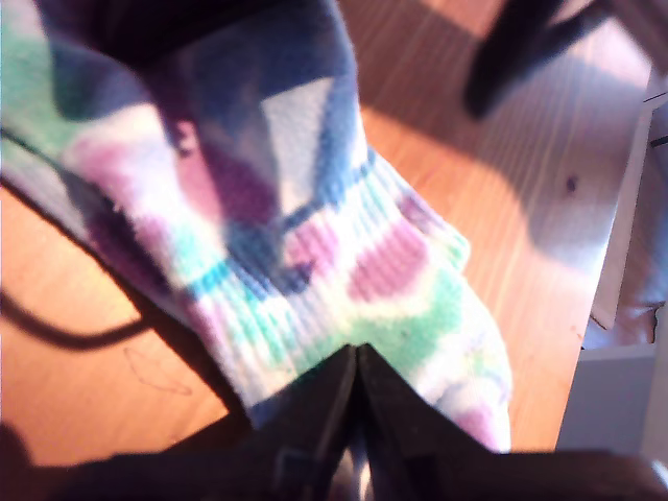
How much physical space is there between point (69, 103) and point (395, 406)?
95mm

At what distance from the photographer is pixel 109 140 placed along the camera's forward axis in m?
0.10

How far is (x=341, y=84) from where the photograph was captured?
12.8 centimetres

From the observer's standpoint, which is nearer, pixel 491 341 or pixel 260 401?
pixel 260 401

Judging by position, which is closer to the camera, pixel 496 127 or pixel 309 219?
pixel 309 219

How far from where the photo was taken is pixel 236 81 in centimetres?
12.2

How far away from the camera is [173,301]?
0.11 m

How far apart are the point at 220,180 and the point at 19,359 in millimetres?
60

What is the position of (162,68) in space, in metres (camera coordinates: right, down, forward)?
(-0.046, -0.048, 0.118)

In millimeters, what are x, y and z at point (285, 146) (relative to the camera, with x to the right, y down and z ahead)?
(-16, -30, 125)

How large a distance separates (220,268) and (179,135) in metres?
0.04

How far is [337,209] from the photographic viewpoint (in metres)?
0.13

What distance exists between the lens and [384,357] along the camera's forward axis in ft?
0.43

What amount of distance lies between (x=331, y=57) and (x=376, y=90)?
1.62 inches

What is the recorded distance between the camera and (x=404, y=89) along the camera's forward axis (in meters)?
0.17

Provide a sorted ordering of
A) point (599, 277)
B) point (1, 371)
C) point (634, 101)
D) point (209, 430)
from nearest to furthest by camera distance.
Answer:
1. point (1, 371)
2. point (209, 430)
3. point (599, 277)
4. point (634, 101)

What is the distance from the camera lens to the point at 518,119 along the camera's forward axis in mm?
205

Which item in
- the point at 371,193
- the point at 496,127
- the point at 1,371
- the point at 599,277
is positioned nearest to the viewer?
the point at 1,371

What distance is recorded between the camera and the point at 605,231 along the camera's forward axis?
23.0 cm

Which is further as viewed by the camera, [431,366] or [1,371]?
[431,366]

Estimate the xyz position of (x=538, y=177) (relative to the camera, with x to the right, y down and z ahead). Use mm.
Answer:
(84, -36, 207)

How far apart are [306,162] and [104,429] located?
0.08 meters

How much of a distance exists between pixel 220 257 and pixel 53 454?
55mm
